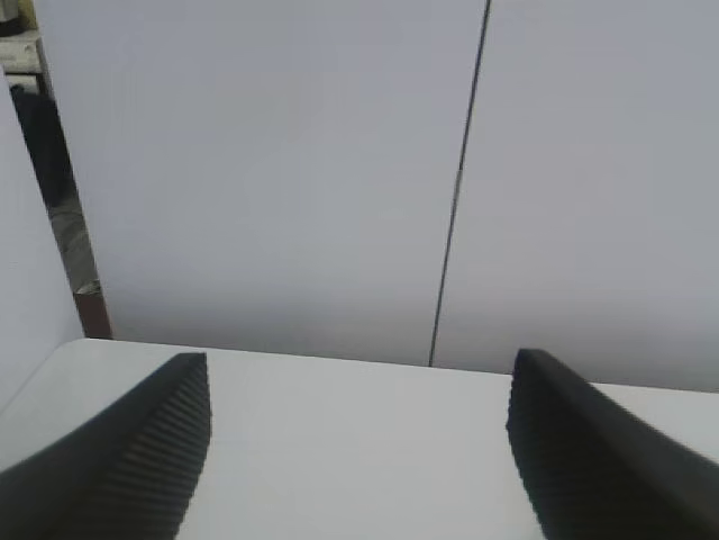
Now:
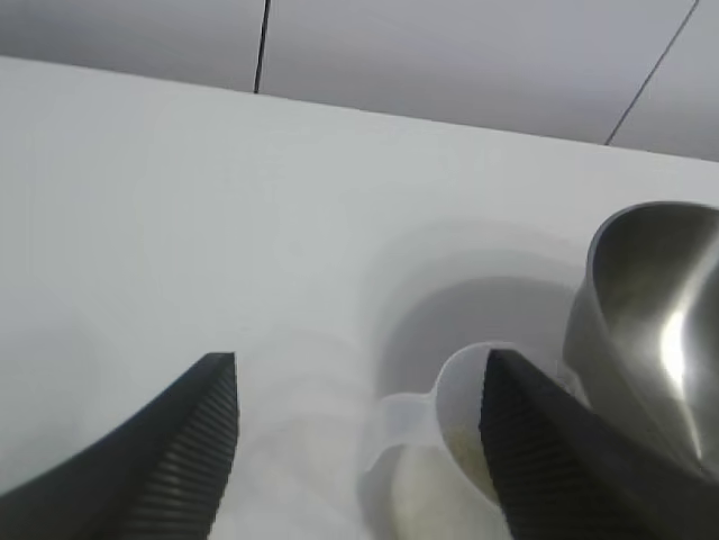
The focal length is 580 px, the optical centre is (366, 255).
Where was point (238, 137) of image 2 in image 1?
[426, 410]
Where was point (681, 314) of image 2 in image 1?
out of view
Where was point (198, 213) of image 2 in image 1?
[398, 490]
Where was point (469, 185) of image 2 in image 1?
hidden
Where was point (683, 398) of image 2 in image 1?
out of view
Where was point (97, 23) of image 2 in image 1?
[326, 308]
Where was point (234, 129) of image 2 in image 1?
[423, 402]
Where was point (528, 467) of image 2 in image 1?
on the gripper
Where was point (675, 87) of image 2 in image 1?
out of view
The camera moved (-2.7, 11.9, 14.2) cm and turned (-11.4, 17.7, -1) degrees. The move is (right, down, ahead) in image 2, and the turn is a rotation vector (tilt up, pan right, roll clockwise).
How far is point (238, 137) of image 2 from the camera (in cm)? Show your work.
Match in image 1: (426, 410)
Lens distortion: small
Without the rotation = (426, 410) rotated by (11.4, -17.7, 1) degrees = (244, 291)
Parallax in y = 291 − 137 = 154 px
Pixels from centre = 291 − 255 = 36 px
Depth = (focal length × move down − pixels from centre × move ahead) / parallax = (580 × 11.9 − 36 × 14.2) / 154 = (6902 − 511.2) / 154 = 6390.8 / 154 = 41.5 cm
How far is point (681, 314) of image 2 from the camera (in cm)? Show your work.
Match in image 1: out of view, so can't triangulate
Estimated depth ≈ 33.3 cm
